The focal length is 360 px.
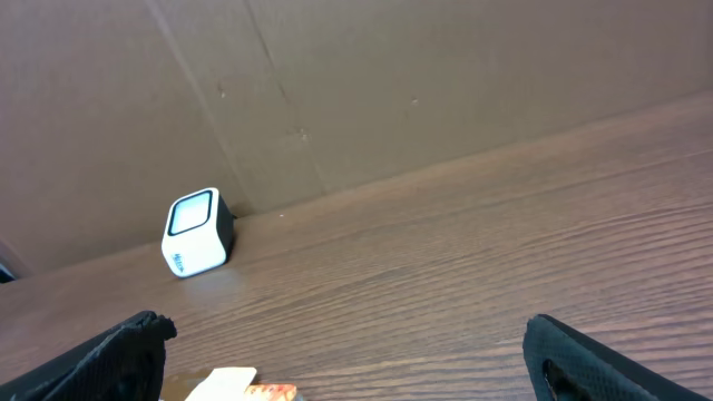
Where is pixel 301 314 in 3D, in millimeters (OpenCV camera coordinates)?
(-56, 125, 389)

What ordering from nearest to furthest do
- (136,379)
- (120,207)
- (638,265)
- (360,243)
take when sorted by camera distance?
(136,379) → (638,265) → (360,243) → (120,207)

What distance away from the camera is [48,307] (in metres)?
0.630

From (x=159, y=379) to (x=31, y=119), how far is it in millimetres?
785

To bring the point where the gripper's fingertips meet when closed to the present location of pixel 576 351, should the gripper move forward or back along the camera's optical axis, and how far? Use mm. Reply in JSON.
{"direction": "back", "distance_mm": 21}

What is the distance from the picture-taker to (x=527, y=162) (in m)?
0.516

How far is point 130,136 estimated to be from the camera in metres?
0.639

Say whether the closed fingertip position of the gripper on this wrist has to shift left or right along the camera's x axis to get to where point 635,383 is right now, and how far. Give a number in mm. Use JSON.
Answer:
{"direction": "right", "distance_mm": 47}

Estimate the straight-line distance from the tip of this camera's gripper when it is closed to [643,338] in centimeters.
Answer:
26.0

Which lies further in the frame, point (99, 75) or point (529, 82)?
point (99, 75)

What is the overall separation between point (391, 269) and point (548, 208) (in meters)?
0.190

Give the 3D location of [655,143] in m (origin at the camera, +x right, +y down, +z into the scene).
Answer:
(0.380, -0.070, 0.449)

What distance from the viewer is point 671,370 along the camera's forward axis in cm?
22.5

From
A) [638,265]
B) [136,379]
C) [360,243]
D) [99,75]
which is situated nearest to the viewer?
[136,379]

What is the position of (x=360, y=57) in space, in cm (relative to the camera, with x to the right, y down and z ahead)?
(1.1, -21.5, 54.9)

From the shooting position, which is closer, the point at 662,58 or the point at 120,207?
the point at 662,58

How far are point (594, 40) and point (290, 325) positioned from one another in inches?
22.22

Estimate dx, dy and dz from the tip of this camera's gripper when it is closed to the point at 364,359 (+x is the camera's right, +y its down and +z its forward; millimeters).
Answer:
(10, 104, 216)

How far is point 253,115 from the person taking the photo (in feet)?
1.981

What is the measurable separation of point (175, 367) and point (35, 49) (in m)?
0.569

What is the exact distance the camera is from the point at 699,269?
0.917ft

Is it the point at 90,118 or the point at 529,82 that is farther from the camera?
the point at 90,118

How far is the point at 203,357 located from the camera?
381 millimetres

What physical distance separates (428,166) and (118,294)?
1.805 feet

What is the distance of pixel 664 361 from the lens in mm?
231

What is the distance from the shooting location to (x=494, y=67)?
0.541 m

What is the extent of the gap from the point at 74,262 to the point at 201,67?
0.554 meters
